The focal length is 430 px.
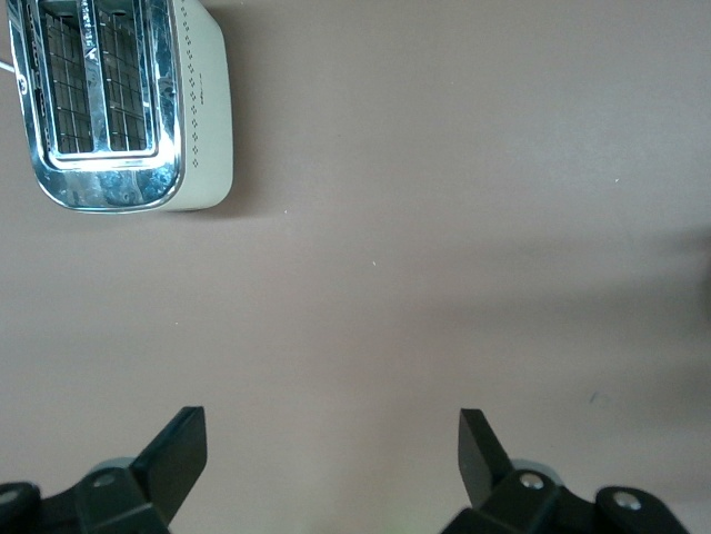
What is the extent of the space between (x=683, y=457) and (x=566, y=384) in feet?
0.686

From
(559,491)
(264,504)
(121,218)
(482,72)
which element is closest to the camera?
(559,491)

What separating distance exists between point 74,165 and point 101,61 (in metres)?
0.103

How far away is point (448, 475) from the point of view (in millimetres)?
634

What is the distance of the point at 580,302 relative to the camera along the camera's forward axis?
0.590 meters

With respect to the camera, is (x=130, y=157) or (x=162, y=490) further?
(x=130, y=157)

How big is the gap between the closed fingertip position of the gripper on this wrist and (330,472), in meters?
0.530

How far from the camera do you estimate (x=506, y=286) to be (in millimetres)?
589

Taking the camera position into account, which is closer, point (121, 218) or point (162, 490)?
point (162, 490)

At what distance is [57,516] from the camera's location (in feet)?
0.330

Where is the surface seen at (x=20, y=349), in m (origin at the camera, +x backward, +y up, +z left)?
(-0.623, -0.114, 0.494)

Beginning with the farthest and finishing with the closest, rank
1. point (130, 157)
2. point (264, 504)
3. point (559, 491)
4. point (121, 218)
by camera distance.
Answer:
point (264, 504)
point (121, 218)
point (130, 157)
point (559, 491)

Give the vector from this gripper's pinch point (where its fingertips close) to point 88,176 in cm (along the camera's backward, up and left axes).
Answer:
(-26.0, 15.7, 25.9)

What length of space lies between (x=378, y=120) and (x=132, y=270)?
15.63 inches

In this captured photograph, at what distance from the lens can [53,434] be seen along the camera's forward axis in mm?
641

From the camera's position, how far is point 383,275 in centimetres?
59.1

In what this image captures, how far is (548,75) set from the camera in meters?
0.547

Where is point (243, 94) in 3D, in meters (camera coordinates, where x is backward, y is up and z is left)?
(-0.562, 0.233, 0.151)

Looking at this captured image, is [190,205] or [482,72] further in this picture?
[482,72]

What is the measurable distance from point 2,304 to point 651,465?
96.9 cm

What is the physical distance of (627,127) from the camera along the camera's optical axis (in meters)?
0.553

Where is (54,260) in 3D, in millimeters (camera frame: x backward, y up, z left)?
(-603, 15, 429)

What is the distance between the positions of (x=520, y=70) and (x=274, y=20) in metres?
0.321

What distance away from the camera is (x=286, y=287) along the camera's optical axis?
23.55 inches

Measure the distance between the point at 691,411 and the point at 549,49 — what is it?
53.9 cm

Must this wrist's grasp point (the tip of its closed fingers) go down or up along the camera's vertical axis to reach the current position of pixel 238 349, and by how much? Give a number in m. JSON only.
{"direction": "down", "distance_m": 0.049}

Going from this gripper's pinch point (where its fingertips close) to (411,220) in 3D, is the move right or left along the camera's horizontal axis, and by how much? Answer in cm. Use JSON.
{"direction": "right", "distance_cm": 8.1}
